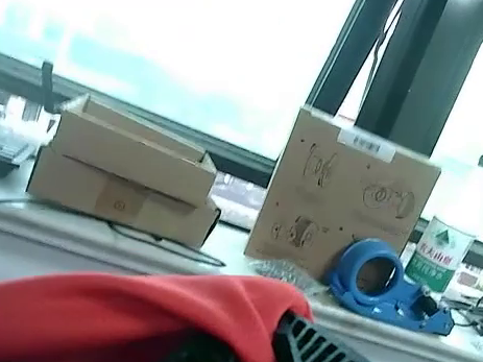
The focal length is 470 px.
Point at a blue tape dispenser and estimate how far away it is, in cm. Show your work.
Location: (405, 305)
Edge pixels: (344, 251), (416, 330)
Apparent size = √((416 - 344)² + (330 - 251)²) = 107 px
True size ≈ 14.3 cm
Depth = focal length × true size / apparent size = 470 × 14.3 / 107 = 62.8 cm
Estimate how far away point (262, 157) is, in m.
0.87
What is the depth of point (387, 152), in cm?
61.8
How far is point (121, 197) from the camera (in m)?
0.52
